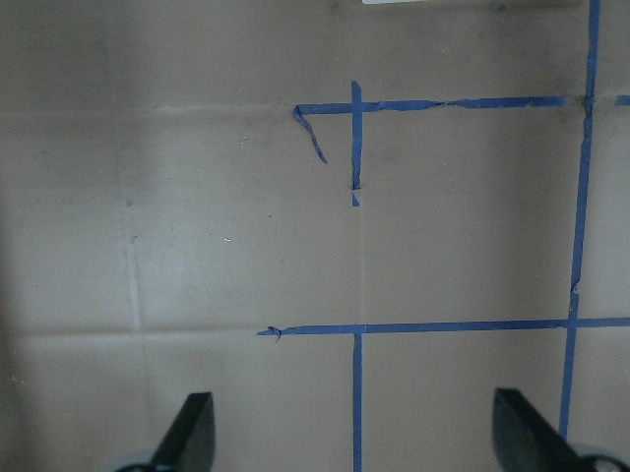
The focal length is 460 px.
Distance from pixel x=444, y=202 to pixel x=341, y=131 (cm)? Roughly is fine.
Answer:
Close to 13 centimetres.
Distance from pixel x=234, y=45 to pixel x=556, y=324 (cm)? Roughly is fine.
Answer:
Close to 46 centimetres.
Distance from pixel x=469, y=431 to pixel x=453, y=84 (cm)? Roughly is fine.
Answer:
Close to 39 centimetres.
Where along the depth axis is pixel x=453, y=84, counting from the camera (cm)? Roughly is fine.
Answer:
About 47 centimetres from the camera.
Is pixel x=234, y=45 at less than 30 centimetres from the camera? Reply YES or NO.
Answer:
NO
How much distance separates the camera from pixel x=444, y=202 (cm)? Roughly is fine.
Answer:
It's about 49 centimetres away.
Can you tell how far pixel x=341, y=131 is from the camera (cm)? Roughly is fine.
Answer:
48 centimetres or so.
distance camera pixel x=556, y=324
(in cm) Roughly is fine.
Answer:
Roughly 51 centimetres from the viewpoint.
